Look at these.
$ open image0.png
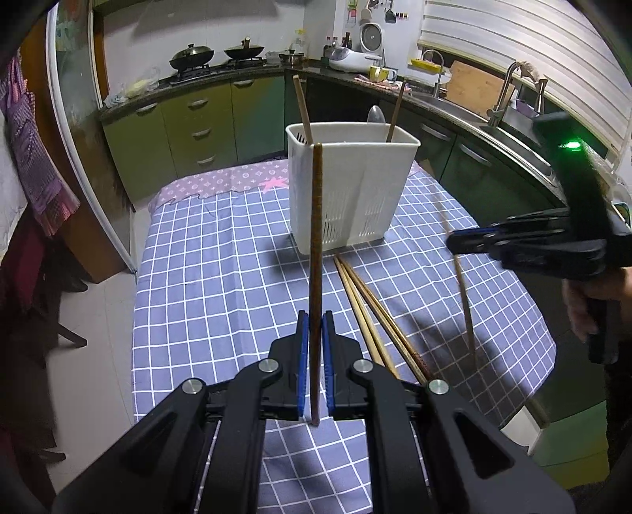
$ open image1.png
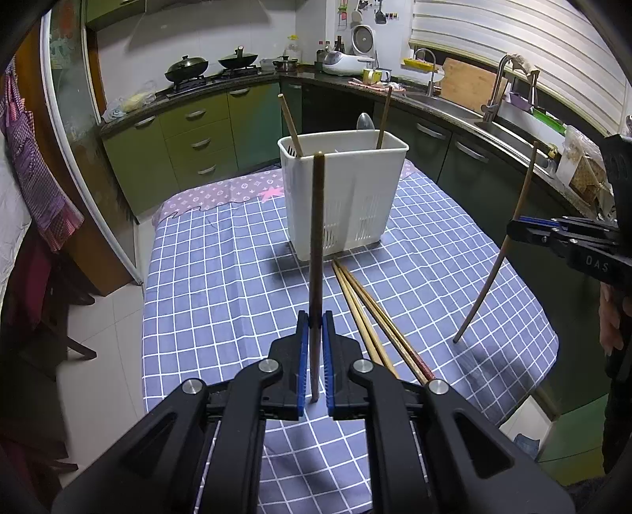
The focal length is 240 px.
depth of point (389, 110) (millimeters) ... 880
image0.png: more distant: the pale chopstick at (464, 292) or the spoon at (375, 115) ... pale chopstick
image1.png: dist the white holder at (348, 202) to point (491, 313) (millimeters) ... 267
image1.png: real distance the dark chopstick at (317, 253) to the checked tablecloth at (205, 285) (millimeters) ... 255
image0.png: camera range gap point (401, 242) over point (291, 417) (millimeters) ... 290
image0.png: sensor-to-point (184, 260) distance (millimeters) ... 313
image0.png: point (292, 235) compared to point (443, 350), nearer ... point (443, 350)
